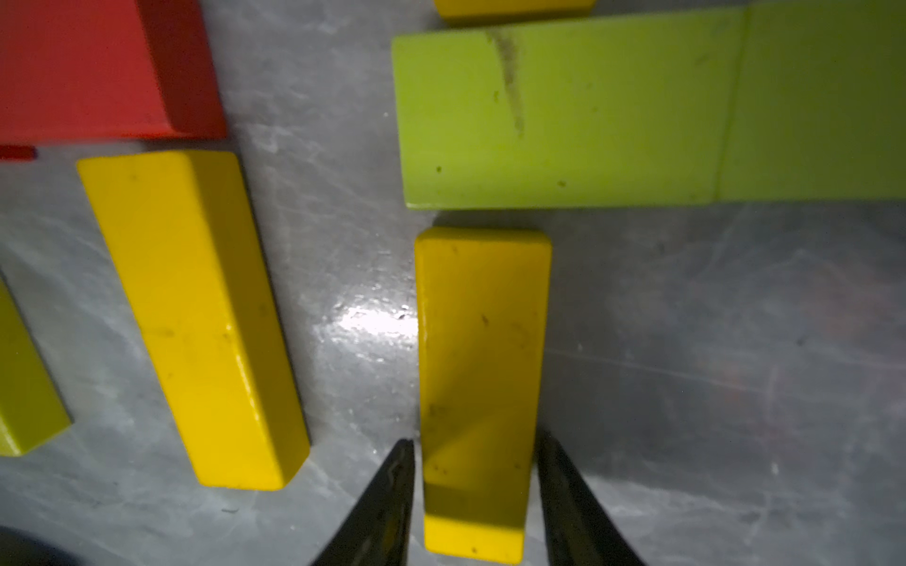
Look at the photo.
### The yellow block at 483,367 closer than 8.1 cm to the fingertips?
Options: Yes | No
Yes

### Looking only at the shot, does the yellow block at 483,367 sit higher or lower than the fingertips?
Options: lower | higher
higher

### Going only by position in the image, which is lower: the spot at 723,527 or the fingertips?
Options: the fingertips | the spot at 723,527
the spot at 723,527

